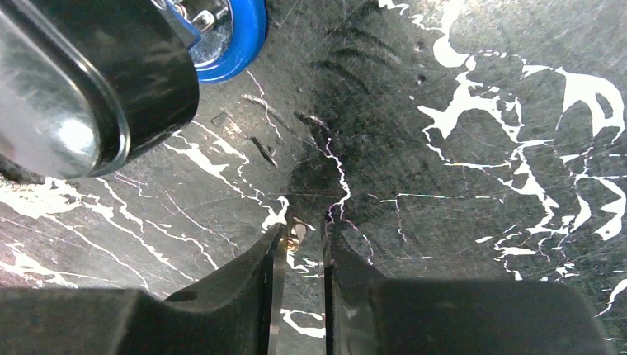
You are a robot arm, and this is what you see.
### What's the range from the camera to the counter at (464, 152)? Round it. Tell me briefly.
Maybe 12 centimeters.

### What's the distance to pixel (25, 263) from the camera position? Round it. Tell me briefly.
21 centimeters, roughly.

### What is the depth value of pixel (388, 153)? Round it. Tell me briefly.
About 12 centimeters.

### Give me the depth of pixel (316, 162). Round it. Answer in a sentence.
It's roughly 13 centimeters from the lens.

